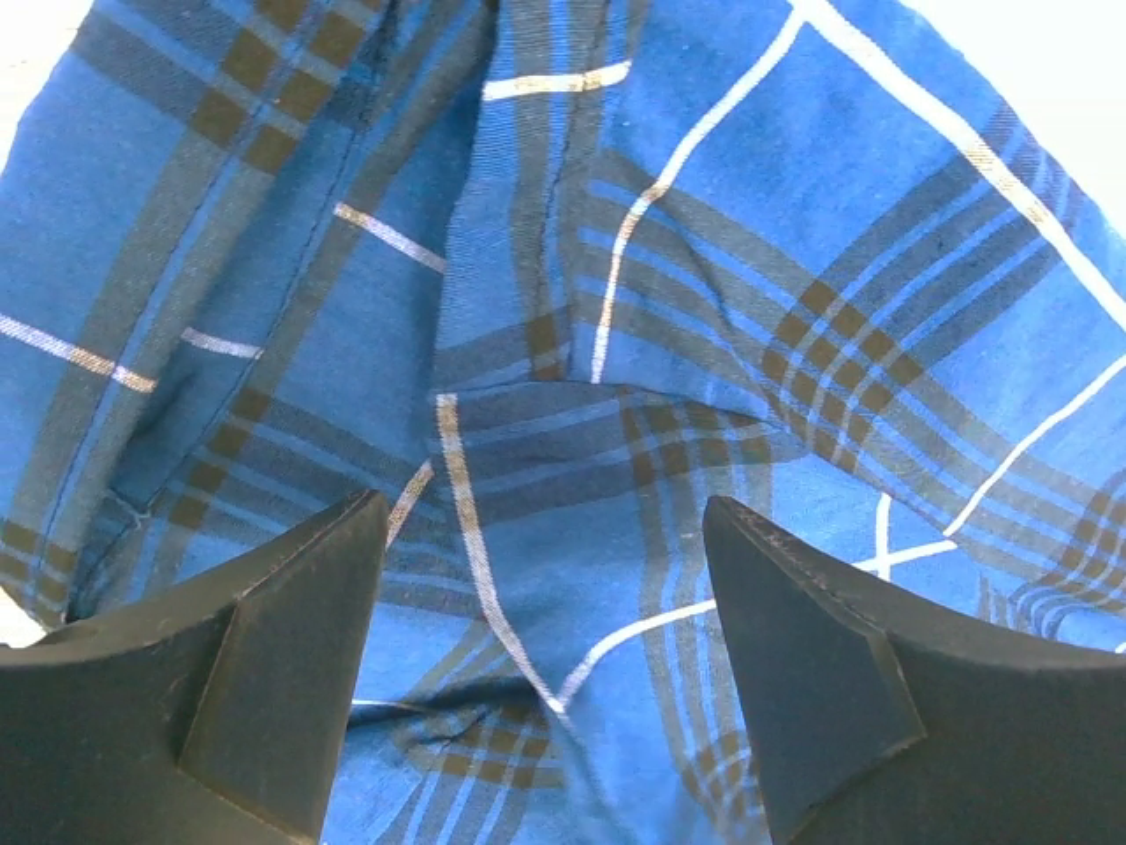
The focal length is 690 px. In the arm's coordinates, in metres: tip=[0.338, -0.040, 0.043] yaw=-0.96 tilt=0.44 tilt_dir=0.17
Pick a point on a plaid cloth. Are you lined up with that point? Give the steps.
Plaid cloth: pixel (546, 271)
Where the gripper would land: (542, 511)
Error right in the picture ≈ 0.002 m
Error up in the picture ≈ 0.050 m
Picture right, in the arm's axes = (cos(yaw), sin(yaw)) = (cos(-0.96), sin(-0.96)) = (0.574, -0.819)
Picture up, in the arm's axes = (-sin(yaw), cos(yaw)) = (0.819, 0.574)
Move = error right × picture right + error up × picture up = 0.002 × (0.574, -0.819) + 0.050 × (0.819, 0.574) = (0.042, 0.027) m
Goal = tip + move = (0.338, -0.040) + (0.042, 0.027) = (0.380, -0.013) m
Distance to move = √(0.042² + 0.027²) = 0.050 m
Lined up (within 0.02 m)? 0.050 ≥ 0.02, so no
